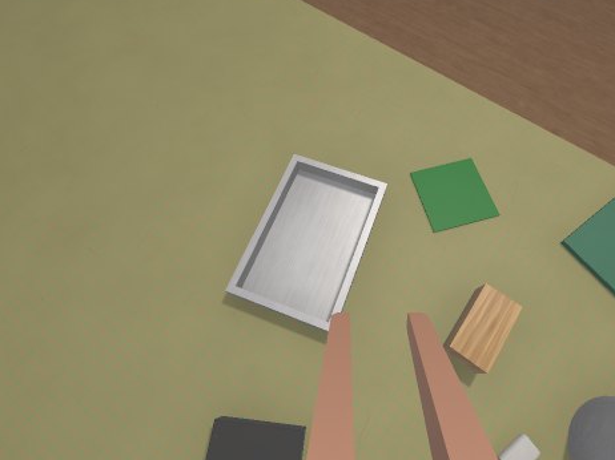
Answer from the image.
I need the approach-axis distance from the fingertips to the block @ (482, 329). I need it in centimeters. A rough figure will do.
14 cm more.
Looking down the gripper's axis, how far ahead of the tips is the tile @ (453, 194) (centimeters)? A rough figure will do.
Looks like 25 cm.
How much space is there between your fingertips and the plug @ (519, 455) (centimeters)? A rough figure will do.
Close to 25 cm.
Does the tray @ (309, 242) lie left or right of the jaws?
My answer: left.
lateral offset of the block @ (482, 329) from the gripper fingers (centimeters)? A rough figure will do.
About 10 cm to the right, I think.
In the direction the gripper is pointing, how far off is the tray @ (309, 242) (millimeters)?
214 mm ahead.
